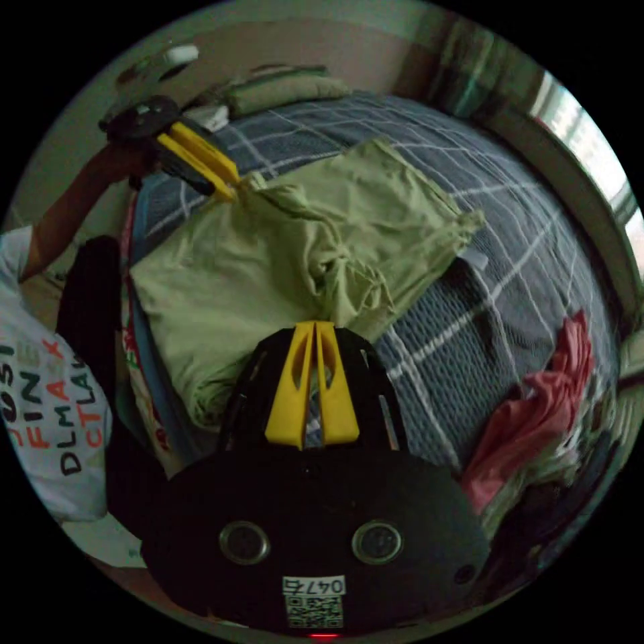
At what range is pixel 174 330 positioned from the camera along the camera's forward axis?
0.21 metres

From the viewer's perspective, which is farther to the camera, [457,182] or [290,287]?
[457,182]

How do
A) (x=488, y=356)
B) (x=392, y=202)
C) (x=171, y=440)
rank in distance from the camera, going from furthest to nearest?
1. (x=392, y=202)
2. (x=488, y=356)
3. (x=171, y=440)

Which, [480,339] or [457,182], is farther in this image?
[457,182]

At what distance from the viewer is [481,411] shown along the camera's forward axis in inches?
8.87

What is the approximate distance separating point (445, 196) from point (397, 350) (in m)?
0.39

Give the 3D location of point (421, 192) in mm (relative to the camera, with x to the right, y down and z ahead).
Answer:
(216, -295, 323)

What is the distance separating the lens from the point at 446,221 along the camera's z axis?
11.70 inches

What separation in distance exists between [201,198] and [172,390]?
14.83 inches

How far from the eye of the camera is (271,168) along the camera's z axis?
32.7cm

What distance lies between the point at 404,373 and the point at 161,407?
35.9cm

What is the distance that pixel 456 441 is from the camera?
0.703 ft

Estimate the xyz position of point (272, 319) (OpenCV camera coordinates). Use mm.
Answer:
(-65, -8, 233)

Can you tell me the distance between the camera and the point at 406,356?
24.1 cm

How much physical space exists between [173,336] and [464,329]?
430 millimetres

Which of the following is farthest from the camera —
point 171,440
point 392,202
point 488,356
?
point 392,202

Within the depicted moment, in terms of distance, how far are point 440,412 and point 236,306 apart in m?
0.32

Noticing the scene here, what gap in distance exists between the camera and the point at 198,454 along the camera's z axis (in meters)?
0.20

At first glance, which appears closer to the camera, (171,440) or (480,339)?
(171,440)

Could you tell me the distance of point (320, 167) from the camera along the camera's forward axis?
329 mm

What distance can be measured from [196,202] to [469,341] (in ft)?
1.92

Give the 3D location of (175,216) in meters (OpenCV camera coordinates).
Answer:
(-0.316, -0.234, 0.288)

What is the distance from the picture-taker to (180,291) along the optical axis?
23.2 centimetres
